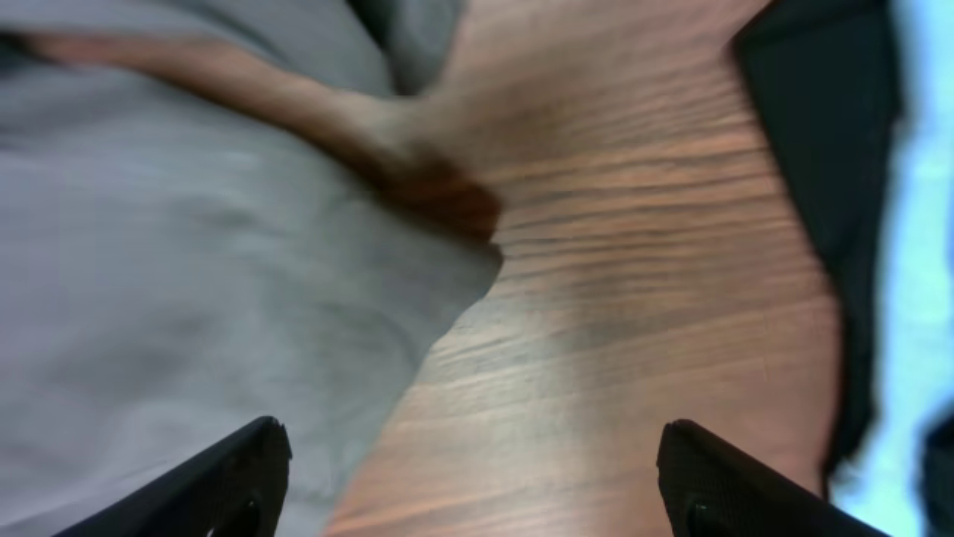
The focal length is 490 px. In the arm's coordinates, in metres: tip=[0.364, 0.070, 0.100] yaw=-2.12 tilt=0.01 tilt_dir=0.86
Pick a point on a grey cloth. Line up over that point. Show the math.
Grey cloth: at (227, 293)
Spot straight below the gripper: (478, 243)
Offset right in the image ≈ -0.107 m
Offset up in the image ≈ -0.024 m
Image right, in the arm's axes = (cos(yaw), sin(yaw)) = (cos(-2.12), sin(-2.12)) = (-0.522, -0.853)
Image up, in the arm's axes = (-sin(yaw), cos(yaw)) = (0.853, -0.522)
Move = offset right × image right + offset up × image up = -0.107 × (-0.522, -0.853) + (-0.024) × (0.853, -0.522) = (0.035, 0.104) m
New position = tip + move = (0.364, 0.070) + (0.035, 0.104) = (0.399, 0.174) m
Length of the move = √(0.035² + 0.104²) = 0.110 m
Lined up before moving (within 0.02 m)? 0.110 ≥ 0.02, so no
